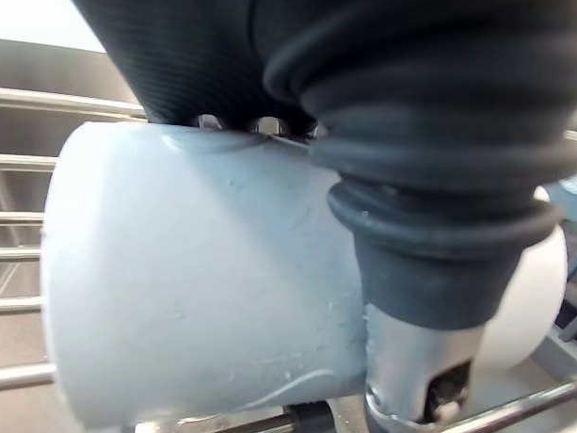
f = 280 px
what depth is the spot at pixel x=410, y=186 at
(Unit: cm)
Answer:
5.2
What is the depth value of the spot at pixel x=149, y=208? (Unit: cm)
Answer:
7.1
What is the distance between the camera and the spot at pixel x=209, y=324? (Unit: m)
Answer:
0.068
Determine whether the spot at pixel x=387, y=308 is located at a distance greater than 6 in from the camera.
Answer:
no
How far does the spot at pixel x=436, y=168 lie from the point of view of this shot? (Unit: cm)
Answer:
4.9
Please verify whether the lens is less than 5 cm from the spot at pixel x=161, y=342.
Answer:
no
